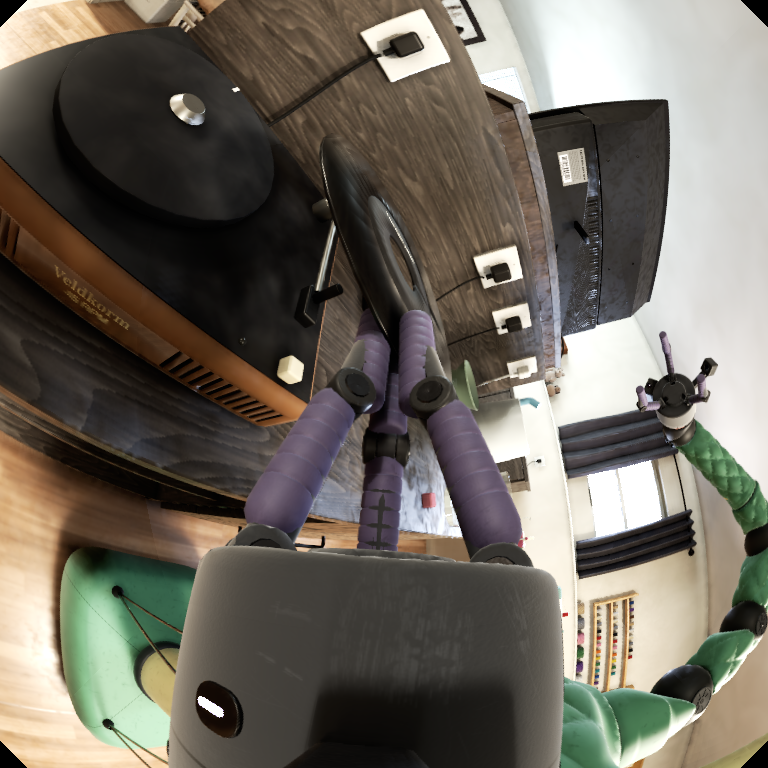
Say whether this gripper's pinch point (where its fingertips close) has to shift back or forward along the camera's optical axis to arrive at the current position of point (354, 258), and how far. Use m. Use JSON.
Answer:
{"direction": "back", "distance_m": 0.026}

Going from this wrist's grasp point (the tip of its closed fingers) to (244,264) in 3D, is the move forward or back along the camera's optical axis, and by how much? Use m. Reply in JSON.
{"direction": "forward", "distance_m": 0.061}

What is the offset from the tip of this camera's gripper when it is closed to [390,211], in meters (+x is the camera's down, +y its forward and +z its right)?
(-0.104, 0.069, 0.000)

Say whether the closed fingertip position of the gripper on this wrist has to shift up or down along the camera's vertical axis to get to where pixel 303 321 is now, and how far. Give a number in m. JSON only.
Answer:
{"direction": "up", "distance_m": 0.026}

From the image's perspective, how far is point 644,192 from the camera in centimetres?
55.3

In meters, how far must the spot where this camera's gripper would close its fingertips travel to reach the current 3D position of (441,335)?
0.111

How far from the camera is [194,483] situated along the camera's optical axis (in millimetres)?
192

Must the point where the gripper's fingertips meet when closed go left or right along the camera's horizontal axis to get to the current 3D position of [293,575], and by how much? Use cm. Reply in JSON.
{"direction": "left", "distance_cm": 1.6}

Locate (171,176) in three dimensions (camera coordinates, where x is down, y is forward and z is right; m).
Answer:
(-0.118, 0.123, -0.121)

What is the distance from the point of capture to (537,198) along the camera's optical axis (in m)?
0.498

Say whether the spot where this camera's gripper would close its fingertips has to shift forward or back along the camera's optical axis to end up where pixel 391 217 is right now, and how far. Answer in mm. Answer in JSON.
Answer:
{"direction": "forward", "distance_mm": 64}

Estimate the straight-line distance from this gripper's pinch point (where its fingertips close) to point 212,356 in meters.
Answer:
0.107

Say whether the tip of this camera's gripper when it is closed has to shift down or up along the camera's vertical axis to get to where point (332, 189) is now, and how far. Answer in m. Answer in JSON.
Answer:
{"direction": "up", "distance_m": 0.057}

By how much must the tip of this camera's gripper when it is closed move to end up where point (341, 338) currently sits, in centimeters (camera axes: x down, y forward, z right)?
(-4.4, 28.8, -6.1)

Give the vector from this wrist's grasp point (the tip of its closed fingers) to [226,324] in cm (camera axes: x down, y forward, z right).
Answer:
(-1.9, 3.9, -9.7)

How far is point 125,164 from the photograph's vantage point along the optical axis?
3.71 inches

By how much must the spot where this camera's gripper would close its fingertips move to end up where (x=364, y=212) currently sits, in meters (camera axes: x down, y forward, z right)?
(-0.064, 0.005, -0.013)

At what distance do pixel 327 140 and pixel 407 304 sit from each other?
3.62 inches

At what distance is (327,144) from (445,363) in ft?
0.501

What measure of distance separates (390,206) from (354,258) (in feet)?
0.440
